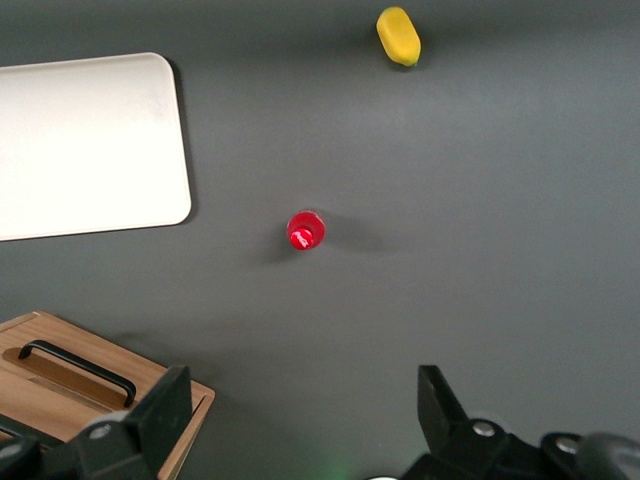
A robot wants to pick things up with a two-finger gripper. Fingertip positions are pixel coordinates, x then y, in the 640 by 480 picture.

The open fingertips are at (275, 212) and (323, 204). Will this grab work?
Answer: No

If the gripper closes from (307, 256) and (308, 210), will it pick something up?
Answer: Yes

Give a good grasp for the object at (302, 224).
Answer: [[302, 206], [309, 259]]

